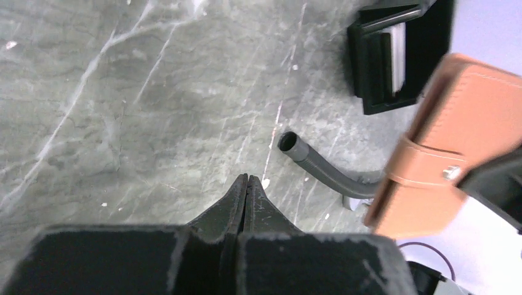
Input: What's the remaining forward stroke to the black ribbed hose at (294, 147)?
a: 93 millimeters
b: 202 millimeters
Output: a
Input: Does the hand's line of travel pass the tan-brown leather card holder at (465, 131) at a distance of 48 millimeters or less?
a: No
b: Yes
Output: a
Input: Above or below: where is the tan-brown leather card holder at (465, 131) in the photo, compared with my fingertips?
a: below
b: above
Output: b
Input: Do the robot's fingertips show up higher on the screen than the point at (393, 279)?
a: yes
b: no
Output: a
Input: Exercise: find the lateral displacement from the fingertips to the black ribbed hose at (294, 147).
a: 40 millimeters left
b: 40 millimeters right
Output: b
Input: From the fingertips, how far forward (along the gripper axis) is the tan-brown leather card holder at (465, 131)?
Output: 11 millimeters
